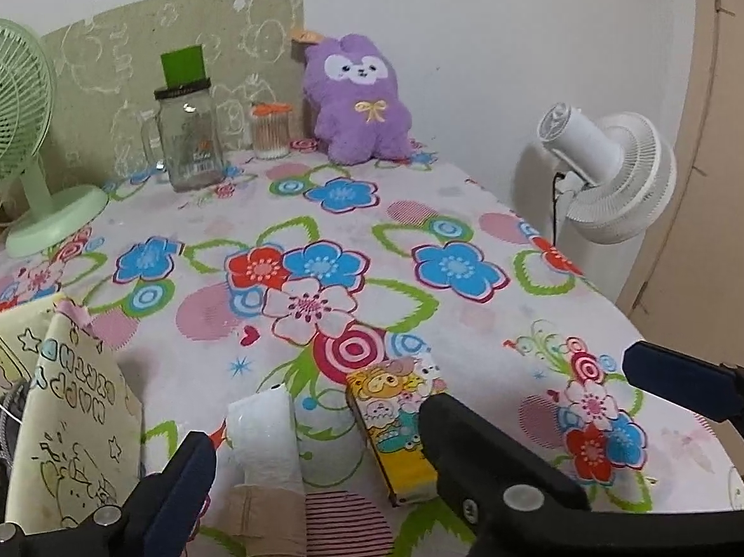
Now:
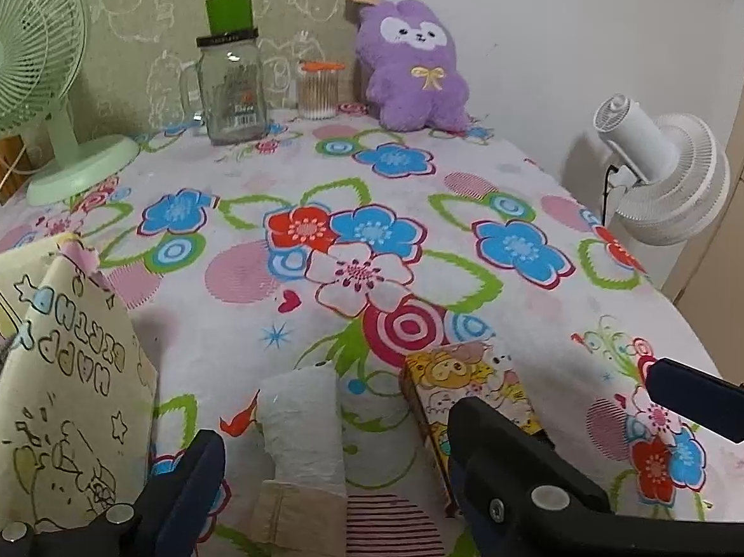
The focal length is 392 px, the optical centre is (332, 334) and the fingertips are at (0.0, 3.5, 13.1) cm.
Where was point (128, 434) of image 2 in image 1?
[122, 455]
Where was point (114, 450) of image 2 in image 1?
[113, 467]
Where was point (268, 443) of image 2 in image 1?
[237, 455]
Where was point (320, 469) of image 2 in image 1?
[280, 472]
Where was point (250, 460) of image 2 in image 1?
[224, 470]
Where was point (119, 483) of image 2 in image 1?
[118, 493]
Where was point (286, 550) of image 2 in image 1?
[257, 539]
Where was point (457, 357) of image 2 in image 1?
[389, 371]
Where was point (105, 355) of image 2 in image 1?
[100, 391]
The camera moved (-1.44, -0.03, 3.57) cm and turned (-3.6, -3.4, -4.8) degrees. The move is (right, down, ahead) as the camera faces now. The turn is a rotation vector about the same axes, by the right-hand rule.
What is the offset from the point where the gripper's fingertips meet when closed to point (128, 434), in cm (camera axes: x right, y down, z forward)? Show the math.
Match in image 1: (122, 455)
Lens distortion: too large to triangulate
Depth by eye ≈ 14.3 cm
Right of the camera ≈ -8.5 cm
Down from the camera ≈ 4.1 cm
From the fingertips = (right, down, depth) − fingertips = (-8.5, 4.1, 14.3) − (0.0, 3.5, 13.1) = (-8.5, 0.6, 1.2) cm
Between the fingers? no
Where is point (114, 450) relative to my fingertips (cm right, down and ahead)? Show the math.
Match in image 1: (113, 467)
Lens distortion: too large to triangulate
Depth by eye ≈ 12.7 cm
Right of the camera ≈ -8.2 cm
Down from the camera ≈ 4.4 cm
From the fingertips = (right, down, depth) − fingertips = (-8.2, 4.4, 12.7) − (0.0, 3.5, 13.1) = (-8.2, 0.9, -0.4) cm
Between the fingers? no
